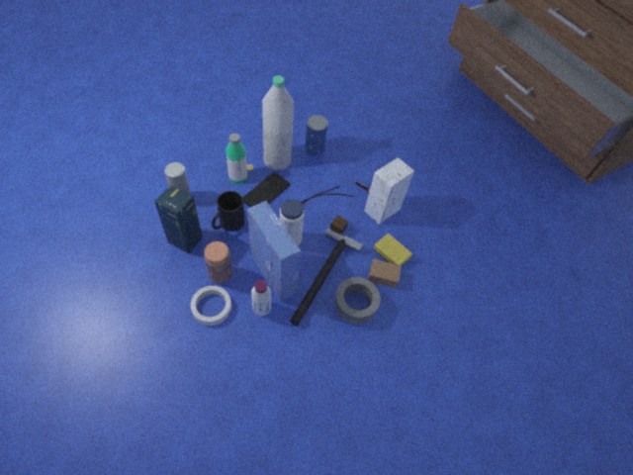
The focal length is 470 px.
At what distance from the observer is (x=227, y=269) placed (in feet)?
3.987

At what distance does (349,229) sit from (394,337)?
34.9cm

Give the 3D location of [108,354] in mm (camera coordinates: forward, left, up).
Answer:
(1129, 499, -281)

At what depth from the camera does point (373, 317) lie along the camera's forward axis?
123.7 centimetres

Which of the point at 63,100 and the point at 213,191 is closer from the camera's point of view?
the point at 213,191

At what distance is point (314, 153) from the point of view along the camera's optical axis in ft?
5.004

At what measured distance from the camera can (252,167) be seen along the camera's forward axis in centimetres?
148.8

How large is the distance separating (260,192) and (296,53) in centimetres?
70.8

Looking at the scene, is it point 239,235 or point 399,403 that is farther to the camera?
point 239,235

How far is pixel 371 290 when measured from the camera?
122.6 centimetres

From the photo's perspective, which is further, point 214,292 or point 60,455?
point 214,292

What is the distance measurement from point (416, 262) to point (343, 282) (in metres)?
0.245

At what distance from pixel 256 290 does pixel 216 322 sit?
150mm

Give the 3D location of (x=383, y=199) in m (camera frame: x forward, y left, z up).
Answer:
(1.320, -0.187, 0.107)

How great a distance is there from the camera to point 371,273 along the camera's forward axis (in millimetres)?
1268

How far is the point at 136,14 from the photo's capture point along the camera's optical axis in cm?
189.1

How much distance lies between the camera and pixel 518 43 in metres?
1.685
